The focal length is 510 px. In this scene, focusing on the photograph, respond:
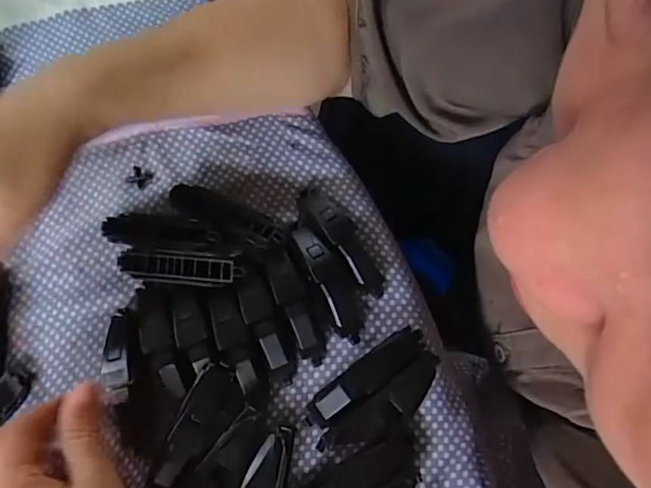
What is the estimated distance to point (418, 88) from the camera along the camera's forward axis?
311 millimetres

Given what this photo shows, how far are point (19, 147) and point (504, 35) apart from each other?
0.248m

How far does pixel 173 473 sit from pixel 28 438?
0.073 meters

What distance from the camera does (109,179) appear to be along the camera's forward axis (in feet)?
1.117

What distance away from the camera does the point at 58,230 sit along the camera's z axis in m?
0.330

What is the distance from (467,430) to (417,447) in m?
0.031

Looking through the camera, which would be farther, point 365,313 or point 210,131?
point 210,131

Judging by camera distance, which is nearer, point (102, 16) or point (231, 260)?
point (231, 260)

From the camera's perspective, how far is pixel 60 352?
12.14 inches

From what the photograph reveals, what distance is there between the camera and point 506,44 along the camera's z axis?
0.891 ft

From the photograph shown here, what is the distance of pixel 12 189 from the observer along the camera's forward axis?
0.796 feet

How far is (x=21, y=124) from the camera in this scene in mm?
236

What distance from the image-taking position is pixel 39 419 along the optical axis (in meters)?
0.255

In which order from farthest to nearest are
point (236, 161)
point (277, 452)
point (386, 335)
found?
point (236, 161), point (386, 335), point (277, 452)

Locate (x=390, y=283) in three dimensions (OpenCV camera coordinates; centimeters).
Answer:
(4.0, 2.4, 31.2)

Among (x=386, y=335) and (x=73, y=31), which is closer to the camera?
(x=386, y=335)

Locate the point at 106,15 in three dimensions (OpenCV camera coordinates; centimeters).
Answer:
(-16.5, -17.2, 38.3)

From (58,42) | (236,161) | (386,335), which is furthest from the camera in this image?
(58,42)

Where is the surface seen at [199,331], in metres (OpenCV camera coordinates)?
(-0.071, 0.049, 0.286)

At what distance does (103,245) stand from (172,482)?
150mm

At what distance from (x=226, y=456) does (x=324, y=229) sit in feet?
0.449

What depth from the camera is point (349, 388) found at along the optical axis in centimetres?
28.0

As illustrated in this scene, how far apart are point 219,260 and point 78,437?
11.2cm
